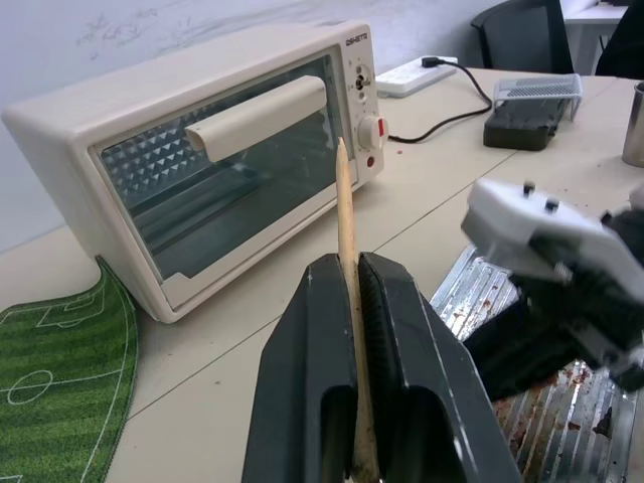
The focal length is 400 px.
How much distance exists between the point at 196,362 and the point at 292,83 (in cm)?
24.8

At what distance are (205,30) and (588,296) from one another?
2.097 feet

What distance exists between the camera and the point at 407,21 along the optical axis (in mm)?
863

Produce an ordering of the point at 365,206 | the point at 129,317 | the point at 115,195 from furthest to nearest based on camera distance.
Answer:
the point at 365,206
the point at 129,317
the point at 115,195

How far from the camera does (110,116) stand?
0.27 metres

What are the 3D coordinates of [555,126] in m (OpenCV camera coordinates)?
(0.322, -0.153, 0.517)

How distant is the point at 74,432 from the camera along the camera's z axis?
0.30 metres

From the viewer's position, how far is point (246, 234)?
1.224 feet

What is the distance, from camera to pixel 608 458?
21.4 cm

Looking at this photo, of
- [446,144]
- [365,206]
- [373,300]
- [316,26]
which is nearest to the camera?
[373,300]

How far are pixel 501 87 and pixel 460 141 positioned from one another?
0.389ft

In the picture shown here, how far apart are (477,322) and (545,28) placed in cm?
117.4

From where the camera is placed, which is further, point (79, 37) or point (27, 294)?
point (79, 37)

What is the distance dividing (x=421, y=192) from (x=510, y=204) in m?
0.32

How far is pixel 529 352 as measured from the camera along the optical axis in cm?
18.7

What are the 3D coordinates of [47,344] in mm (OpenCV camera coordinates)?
(-248, 97, 372)

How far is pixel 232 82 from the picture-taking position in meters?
0.32

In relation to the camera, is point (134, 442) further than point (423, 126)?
No

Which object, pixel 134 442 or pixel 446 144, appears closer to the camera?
pixel 134 442

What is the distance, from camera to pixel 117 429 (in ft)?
0.96

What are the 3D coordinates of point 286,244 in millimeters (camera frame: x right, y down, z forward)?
(-30, 2, 438)

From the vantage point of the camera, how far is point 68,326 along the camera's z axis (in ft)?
1.25

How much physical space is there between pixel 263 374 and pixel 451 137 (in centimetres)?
59.2
